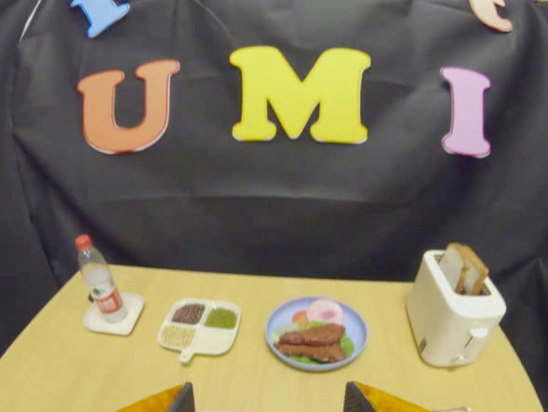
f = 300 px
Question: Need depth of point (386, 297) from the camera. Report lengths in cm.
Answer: 65.7 cm from the camera.

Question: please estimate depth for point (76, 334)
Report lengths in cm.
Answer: Estimated at 48.2 cm.

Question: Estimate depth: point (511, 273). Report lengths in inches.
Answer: Depth: 32.5 in.

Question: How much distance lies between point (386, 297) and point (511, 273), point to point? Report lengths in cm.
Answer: ~63.3 cm

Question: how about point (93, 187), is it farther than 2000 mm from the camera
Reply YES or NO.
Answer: NO

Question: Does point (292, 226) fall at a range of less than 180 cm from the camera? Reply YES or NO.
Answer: YES

